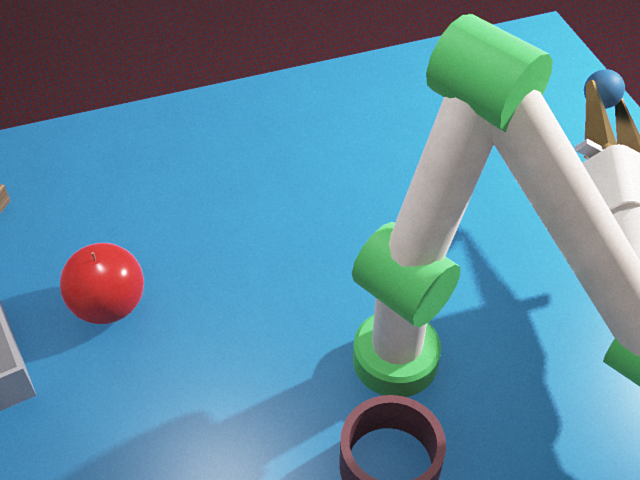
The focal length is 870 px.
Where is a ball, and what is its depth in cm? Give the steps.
Location: (608, 86)
Endpoints: (588, 78), (622, 97)
Span in the image = sqrt((622 - 588)^2 + (97 - 78)^2) = 39 px
Physical span: about 3.8 cm
Distance = focal length * physical span / span in the image = 870 * 3.8 / 39 = 84.8 cm
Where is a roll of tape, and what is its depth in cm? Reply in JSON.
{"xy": [392, 418], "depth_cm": 79.4}
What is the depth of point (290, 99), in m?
1.110
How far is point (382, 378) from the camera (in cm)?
80.7
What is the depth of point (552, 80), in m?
1.134
